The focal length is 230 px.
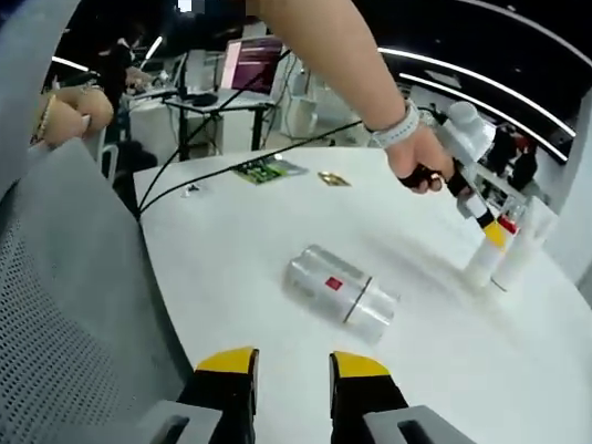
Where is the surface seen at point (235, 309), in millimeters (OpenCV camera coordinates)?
(-60, 86, 214)

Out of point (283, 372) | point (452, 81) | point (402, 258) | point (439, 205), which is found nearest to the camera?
point (283, 372)

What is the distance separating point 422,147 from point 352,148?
2.121ft

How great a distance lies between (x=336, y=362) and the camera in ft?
0.297

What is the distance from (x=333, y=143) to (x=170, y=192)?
2.530m

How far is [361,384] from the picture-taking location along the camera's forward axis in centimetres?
7.2

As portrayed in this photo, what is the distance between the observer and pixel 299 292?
9.73 inches

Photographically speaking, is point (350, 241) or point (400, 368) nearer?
point (400, 368)

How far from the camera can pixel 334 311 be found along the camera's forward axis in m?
0.221

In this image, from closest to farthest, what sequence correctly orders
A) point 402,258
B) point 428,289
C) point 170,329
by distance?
point 170,329 < point 428,289 < point 402,258

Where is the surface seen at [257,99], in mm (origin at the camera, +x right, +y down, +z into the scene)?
(-118, -394, 667)

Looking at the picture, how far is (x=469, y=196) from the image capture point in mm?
237

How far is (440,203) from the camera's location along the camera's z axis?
1.937ft

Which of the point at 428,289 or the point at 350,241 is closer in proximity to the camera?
the point at 428,289

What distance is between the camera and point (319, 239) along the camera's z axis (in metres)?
0.335

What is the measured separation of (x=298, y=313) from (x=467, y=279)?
307 millimetres

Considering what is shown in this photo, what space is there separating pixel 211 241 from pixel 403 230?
0.330 metres

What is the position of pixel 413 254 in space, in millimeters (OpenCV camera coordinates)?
(193, 49, 348)

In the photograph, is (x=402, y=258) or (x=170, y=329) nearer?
(x=170, y=329)

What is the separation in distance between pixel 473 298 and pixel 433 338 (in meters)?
0.140

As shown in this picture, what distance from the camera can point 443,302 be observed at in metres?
0.265

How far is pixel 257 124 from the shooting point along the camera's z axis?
0.870 metres

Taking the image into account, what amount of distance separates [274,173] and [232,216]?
0.193 m
